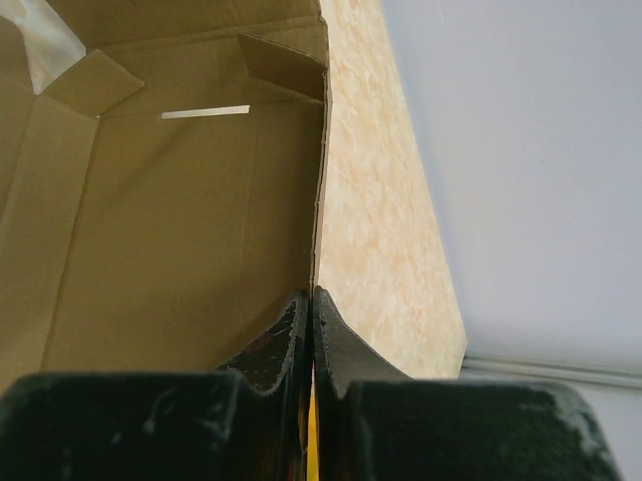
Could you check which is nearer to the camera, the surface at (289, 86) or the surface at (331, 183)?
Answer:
the surface at (289, 86)
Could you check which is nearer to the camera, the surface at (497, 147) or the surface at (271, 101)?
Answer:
the surface at (271, 101)
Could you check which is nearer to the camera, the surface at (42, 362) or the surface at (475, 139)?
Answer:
the surface at (42, 362)
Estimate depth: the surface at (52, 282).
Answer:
18.2 centimetres
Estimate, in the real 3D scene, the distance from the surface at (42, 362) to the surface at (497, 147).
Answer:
57.9 centimetres
